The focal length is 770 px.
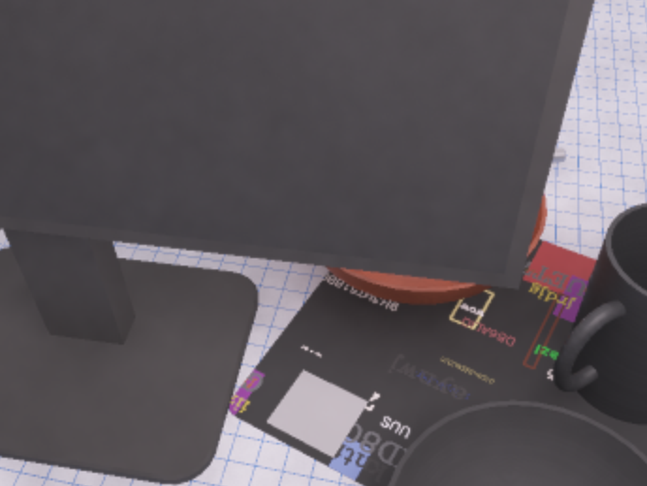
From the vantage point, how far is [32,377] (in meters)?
0.511

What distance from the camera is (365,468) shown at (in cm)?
47.5

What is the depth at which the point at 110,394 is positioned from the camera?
0.502 meters

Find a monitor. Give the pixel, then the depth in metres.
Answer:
(147,64), 0.343 metres

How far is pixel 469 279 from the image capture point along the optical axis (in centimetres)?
40.9

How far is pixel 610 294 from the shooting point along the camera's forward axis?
17.54 inches

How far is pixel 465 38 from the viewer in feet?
1.012

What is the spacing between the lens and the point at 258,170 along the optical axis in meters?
0.378

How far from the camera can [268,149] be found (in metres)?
0.367
